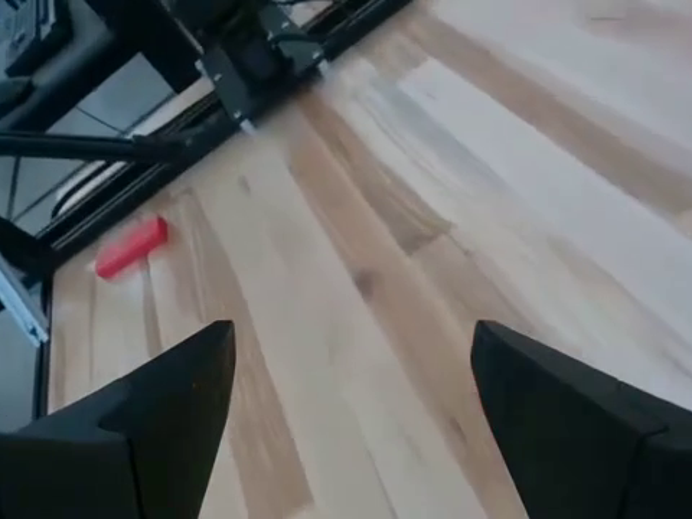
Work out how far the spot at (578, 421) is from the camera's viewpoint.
72 mm.
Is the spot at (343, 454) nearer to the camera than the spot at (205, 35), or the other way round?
The spot at (343, 454).
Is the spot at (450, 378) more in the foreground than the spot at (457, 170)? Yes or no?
Yes.
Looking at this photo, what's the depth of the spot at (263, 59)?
504 mm.
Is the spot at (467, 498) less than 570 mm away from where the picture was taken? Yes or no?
Yes.
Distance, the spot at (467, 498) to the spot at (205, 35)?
463 mm.
